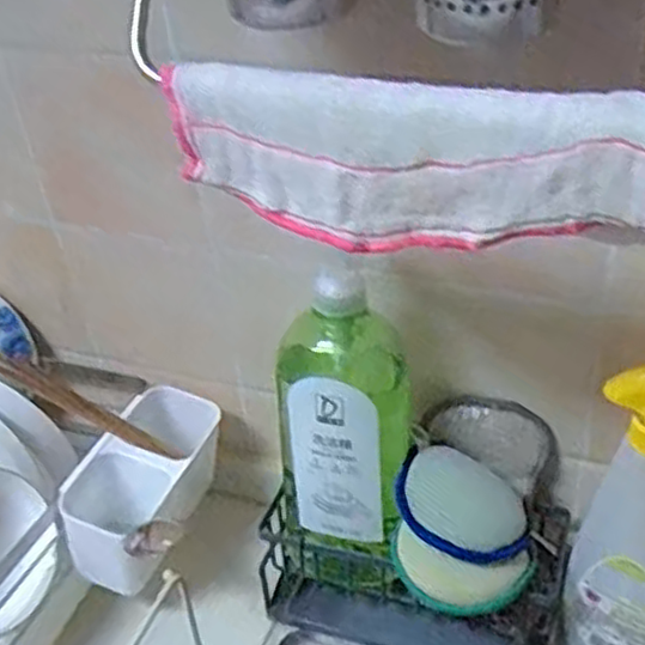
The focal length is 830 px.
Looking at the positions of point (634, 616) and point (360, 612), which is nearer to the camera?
point (634, 616)

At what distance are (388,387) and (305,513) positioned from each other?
0.439ft

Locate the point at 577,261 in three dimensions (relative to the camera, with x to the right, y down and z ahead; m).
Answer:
(0.175, -0.042, 0.564)

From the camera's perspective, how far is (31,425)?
77.2cm

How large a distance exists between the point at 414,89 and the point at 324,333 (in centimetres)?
24.8

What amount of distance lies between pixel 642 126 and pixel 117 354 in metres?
0.577

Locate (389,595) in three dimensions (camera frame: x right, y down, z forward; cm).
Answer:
(5.3, 21.5, 66.0)

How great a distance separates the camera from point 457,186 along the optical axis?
0.362 meters

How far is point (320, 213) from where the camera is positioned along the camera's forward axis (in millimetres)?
388

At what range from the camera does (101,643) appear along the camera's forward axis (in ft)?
2.316

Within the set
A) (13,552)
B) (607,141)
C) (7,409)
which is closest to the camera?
(607,141)

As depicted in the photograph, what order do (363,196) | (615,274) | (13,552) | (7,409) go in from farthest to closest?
1. (7,409)
2. (13,552)
3. (615,274)
4. (363,196)

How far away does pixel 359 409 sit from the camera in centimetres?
58.1

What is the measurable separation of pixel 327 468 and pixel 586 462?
0.672ft

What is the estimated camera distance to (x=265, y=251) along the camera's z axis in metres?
0.698

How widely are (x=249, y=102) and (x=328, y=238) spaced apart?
0.239 ft

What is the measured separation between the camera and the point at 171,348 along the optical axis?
77.7 centimetres

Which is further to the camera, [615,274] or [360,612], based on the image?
[360,612]

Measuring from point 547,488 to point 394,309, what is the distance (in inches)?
7.55

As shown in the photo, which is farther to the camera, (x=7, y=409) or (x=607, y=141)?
(x=7, y=409)

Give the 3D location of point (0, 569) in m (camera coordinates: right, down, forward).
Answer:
(-0.228, 0.175, 0.606)

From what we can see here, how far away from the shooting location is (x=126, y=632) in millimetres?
719

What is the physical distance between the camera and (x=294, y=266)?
687mm
